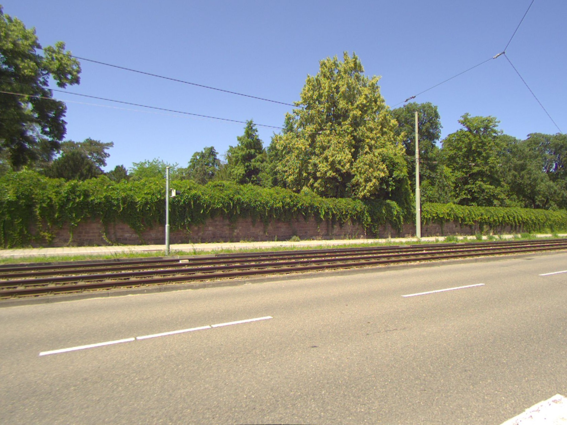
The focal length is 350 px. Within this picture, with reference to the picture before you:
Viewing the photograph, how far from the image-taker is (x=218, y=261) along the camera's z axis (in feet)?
41.9

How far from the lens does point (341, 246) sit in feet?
62.9

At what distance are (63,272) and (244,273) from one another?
5.36m

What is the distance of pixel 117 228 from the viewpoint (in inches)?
714

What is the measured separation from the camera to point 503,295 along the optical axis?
22.6 feet

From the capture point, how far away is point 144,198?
18.2 m

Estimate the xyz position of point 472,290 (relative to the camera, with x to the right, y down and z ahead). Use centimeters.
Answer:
(392, 155, 730)

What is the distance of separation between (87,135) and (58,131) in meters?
51.8

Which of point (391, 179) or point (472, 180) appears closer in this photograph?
point (391, 179)

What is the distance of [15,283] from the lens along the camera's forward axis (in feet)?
27.2

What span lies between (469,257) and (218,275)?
10.0 m

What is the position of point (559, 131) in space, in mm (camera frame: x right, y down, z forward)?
(45973, -12864, 58908)

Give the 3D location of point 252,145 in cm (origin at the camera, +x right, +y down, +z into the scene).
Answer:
(-375, -781, 4223)

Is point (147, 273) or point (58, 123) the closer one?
point (147, 273)

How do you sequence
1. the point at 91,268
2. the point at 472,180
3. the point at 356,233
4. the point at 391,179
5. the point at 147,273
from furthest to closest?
the point at 472,180
the point at 391,179
the point at 356,233
the point at 91,268
the point at 147,273

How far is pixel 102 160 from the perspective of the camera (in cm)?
7207

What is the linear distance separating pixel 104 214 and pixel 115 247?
9.24 feet

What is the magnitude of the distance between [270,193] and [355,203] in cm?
769

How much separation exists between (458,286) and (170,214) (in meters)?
15.4

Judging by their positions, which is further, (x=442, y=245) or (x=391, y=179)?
(x=391, y=179)

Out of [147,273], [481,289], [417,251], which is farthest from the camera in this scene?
[417,251]

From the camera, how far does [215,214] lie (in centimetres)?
2106

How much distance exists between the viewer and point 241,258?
1338 cm
